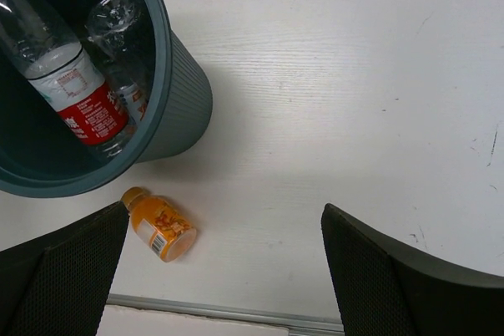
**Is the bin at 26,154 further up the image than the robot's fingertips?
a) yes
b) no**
a)

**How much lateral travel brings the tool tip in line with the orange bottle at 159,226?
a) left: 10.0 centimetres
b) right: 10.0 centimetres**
a)

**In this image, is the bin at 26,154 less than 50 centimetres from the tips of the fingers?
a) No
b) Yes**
b)

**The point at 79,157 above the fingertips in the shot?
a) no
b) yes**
b)

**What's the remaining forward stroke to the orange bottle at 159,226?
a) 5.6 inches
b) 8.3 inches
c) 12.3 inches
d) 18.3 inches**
a)

